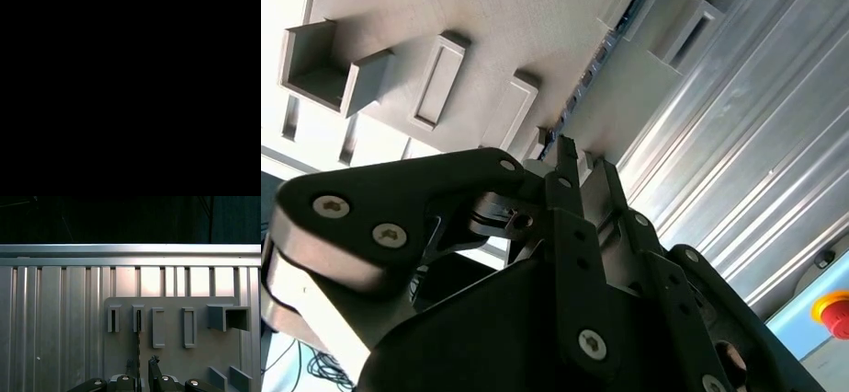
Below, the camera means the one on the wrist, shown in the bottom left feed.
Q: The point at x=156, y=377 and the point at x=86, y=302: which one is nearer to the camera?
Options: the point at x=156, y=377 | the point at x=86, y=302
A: the point at x=156, y=377
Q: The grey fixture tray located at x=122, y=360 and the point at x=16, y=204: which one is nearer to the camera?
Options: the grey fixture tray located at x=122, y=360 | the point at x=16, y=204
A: the grey fixture tray located at x=122, y=360
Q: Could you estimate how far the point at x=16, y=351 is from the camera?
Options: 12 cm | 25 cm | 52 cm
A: 25 cm
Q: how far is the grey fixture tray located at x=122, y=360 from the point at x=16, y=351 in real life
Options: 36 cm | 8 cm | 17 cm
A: 17 cm
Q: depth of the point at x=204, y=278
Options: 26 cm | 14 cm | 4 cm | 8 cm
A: 26 cm
